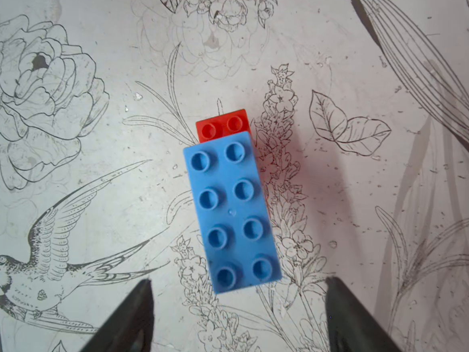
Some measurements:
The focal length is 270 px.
How wide does the top blue brick at column 231, row 207 measure, in centimetres? No need to be exact. Answer: I'd put it at 3 centimeters.
Depth to the top blue brick at column 231, row 207, please. Report lengths in centimetres. No need to be exact. Answer: 12 centimeters or so.
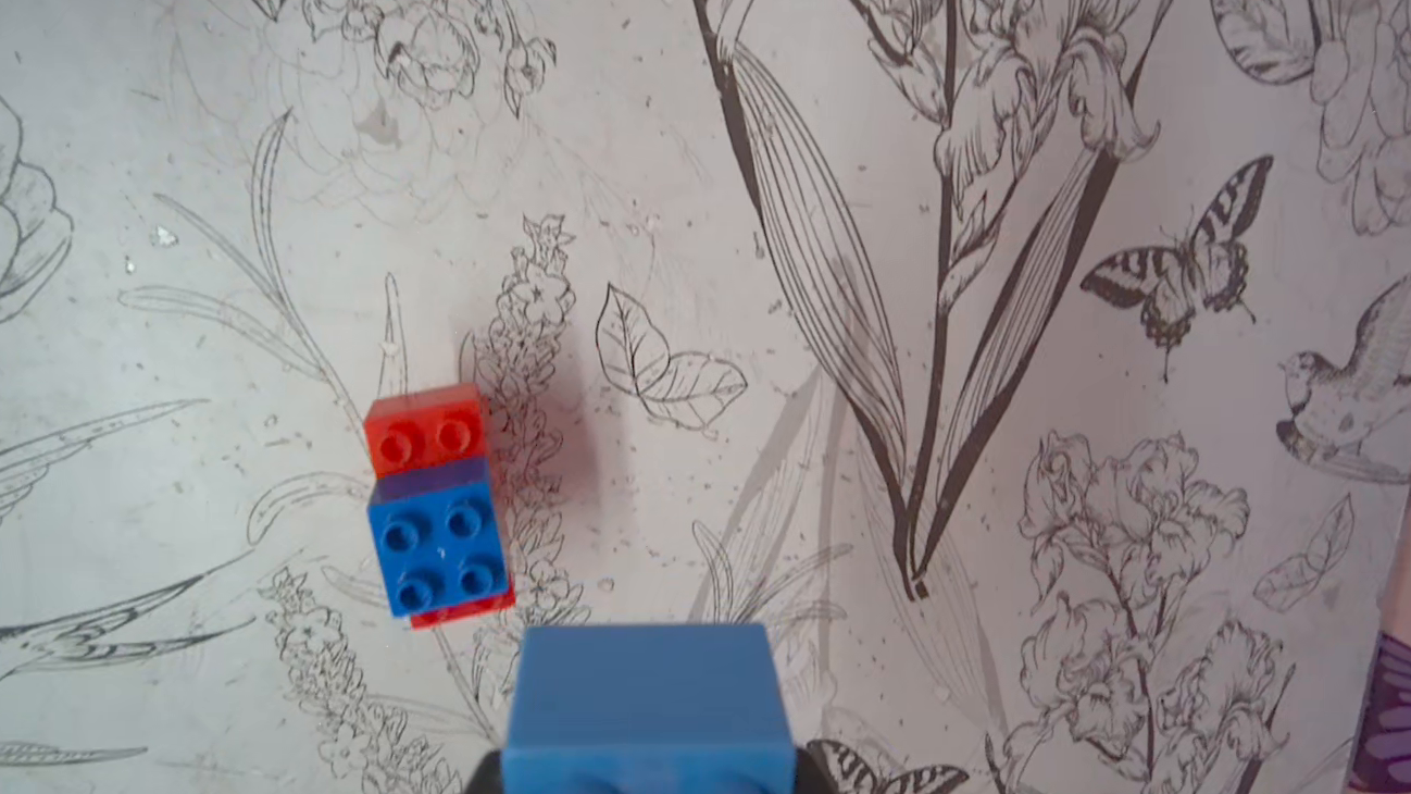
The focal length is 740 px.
How wide does the blue lego brick at column 435, row 510 measure, in centimetres? No need to be exact. Answer: I'd put it at 3 centimeters.
Depth to the blue lego brick at column 435, row 510, please. Report lengths in centimetres. No need to be exact. Answer: 19 centimeters or so.
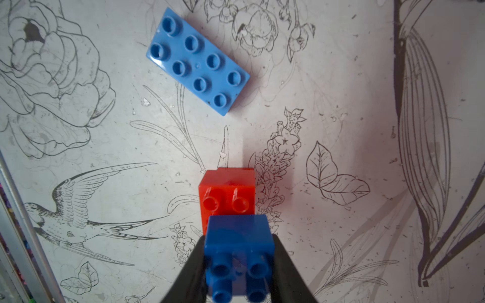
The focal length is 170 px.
How wide does the short blue brick at column 180, row 51 measure, in centimetres? No need to be exact. Answer: I'd put it at 3 centimeters.
Depth to the short blue brick at column 180, row 51, please. Report lengths in centimetres. No need to be exact. Answer: 11 centimeters or so.
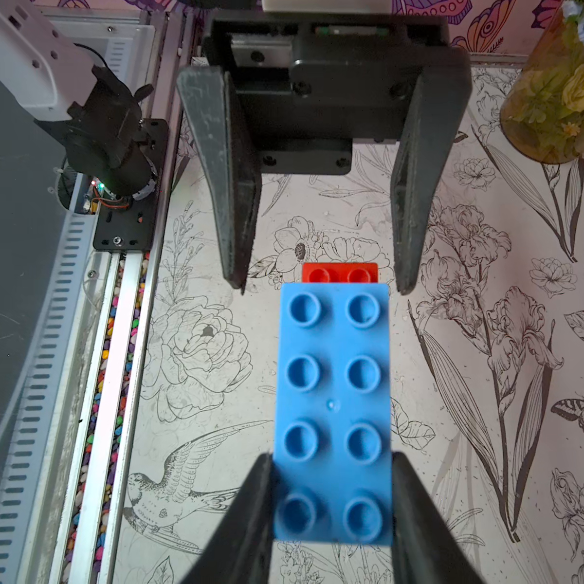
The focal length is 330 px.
Depth to the top blue brick at column 334, row 361, please. Report lengths in centimetres. No need to be exact. Answer: 9 centimeters or so.
